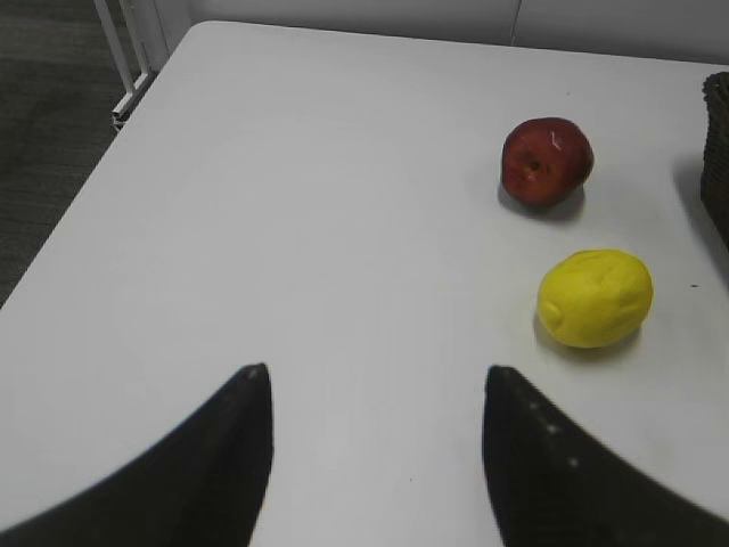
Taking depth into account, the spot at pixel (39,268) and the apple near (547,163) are 38.3 cm apart.
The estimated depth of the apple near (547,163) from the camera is 41.3 cm.
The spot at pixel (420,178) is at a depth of 47.6 cm.
